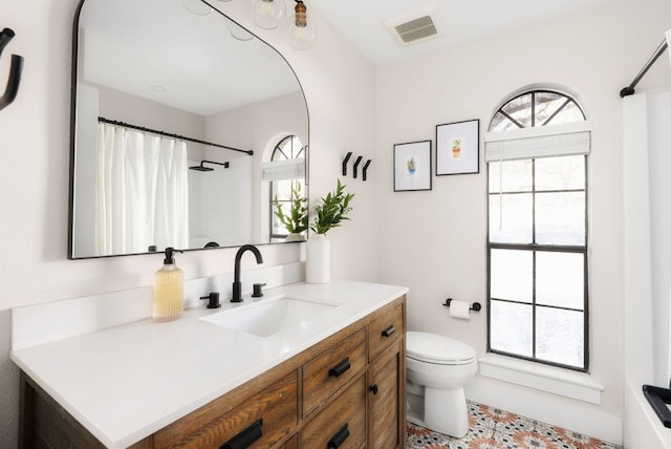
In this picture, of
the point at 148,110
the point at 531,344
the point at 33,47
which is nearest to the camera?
the point at 33,47

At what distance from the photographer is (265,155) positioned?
160 centimetres

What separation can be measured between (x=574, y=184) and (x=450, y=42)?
129cm

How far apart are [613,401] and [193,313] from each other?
2.35 metres

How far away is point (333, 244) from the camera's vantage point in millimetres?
2119

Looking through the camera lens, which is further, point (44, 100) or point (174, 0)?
point (174, 0)

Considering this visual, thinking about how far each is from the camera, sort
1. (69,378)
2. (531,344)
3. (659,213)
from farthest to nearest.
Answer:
1. (531,344)
2. (659,213)
3. (69,378)

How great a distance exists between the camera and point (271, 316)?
1413 millimetres

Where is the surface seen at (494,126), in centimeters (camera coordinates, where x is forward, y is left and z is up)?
(226, -114, 70)

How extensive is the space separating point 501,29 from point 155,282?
8.34 feet

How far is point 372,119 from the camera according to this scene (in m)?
2.63

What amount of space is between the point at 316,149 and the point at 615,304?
1.99 m

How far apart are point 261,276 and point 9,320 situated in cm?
87

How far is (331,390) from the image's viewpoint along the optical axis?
1.07m

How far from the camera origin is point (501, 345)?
7.34 feet

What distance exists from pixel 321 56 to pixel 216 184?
120 cm

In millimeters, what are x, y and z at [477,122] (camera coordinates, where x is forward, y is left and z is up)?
(2223, -998, 718)

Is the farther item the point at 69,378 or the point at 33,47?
the point at 33,47

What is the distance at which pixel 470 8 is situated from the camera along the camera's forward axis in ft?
6.37

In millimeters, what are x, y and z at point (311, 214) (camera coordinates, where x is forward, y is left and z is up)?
(1917, 143, 60)

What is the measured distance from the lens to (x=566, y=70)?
199cm

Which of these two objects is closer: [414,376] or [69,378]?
[69,378]

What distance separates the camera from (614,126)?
1.85 metres
